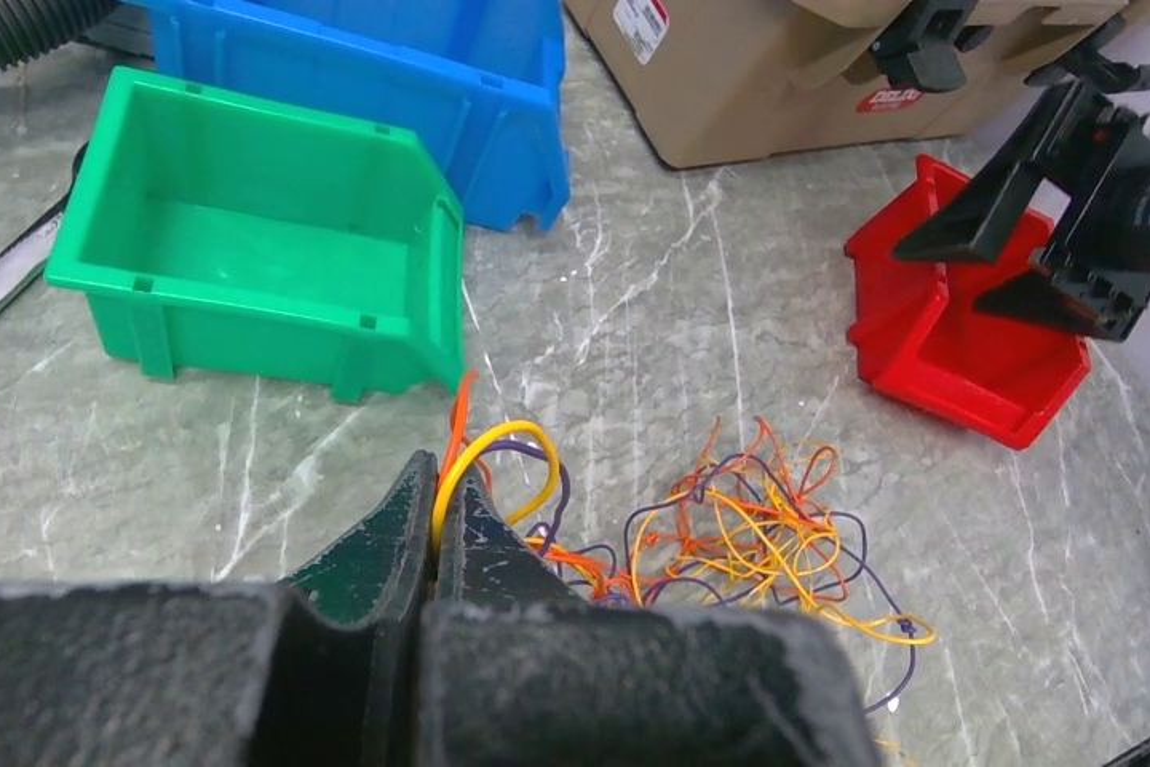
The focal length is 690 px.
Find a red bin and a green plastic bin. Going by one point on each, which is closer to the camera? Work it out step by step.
Red bin: pixel (951, 376), depth ≈ 44.6 cm
Green plastic bin: pixel (261, 243), depth ≈ 38.2 cm
Compare the depths: 38.2 < 44.6
Closer to the camera: green plastic bin
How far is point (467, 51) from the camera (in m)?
0.470
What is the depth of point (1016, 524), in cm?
46.7
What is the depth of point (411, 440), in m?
0.360
